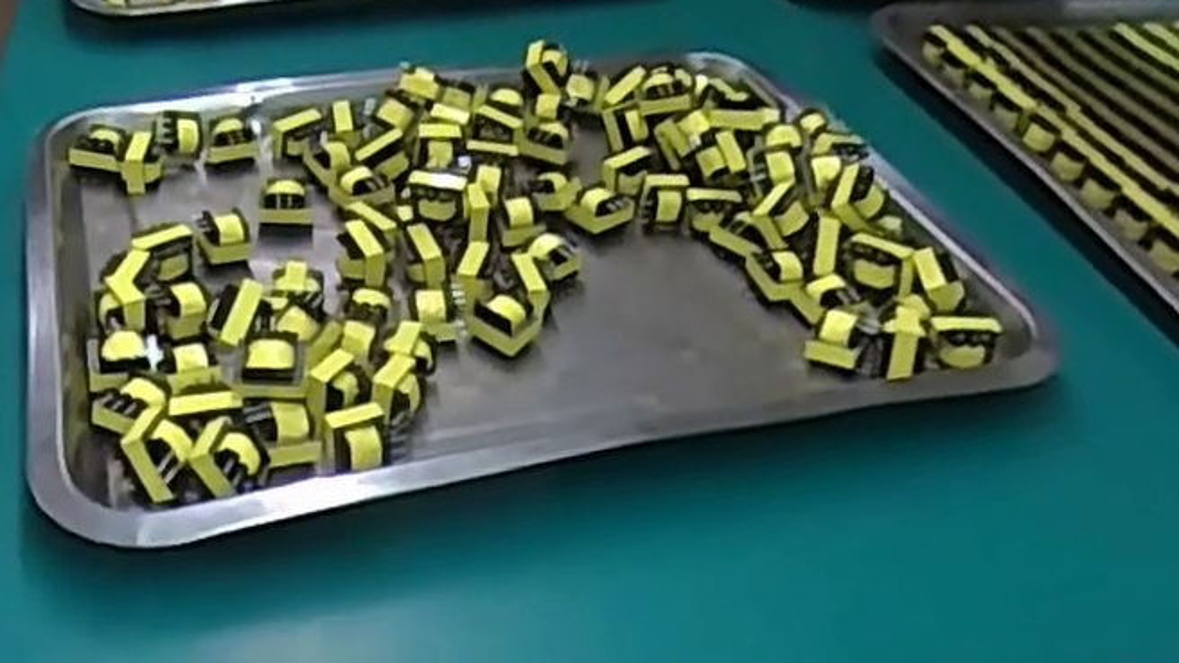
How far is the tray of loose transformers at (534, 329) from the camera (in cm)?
50.7
